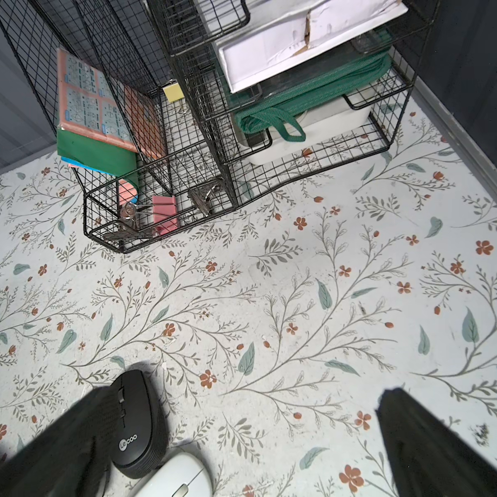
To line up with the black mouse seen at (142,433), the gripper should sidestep left.
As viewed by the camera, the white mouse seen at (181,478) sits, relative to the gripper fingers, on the left.
